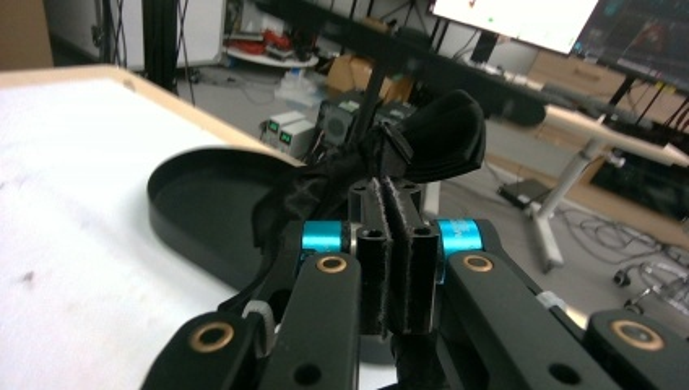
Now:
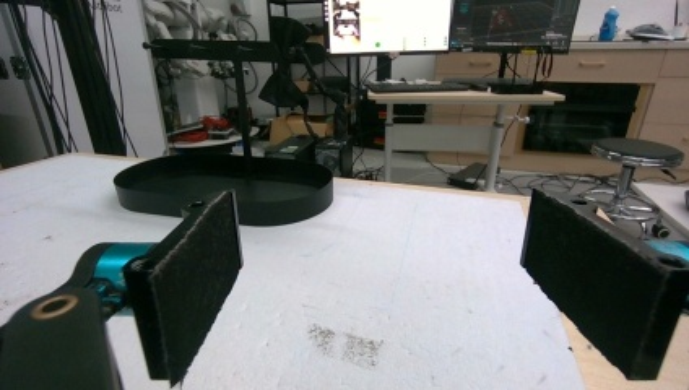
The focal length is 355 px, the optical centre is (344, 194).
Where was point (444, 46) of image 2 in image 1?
[566, 48]
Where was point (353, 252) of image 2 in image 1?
out of view
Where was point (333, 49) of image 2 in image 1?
[438, 8]
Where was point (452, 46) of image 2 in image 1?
[574, 50]
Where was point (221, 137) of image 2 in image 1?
[278, 57]
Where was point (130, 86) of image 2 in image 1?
out of view
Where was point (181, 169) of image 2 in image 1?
[241, 170]
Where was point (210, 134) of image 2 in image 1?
[267, 50]
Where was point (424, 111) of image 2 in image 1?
hidden
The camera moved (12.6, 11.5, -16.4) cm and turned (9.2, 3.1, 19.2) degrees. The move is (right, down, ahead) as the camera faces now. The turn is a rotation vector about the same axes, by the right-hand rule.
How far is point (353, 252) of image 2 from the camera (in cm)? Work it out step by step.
Same point in image 1: out of view, so can't triangulate
Estimated depth ≈ 34.1 cm
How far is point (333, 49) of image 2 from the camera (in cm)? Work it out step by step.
Same point in image 1: (438, 8)
Lens distortion: small
With the camera's turn undone = (438, 8) rotated by (-9.2, -3.1, -19.2) degrees = (360, 60)
Disparity in x = 360 - 333 = 27 px
Pixels from centre = 360 - 344 = 16 px
Depth = (focal length · move right - pixels from centre · move ahead) / disparity = (355 · 12.6 - 16 · (-16.4)) / 27 = (4473 - (-262.4)) / 27 = 4735.4 / 27 = 175.4 cm
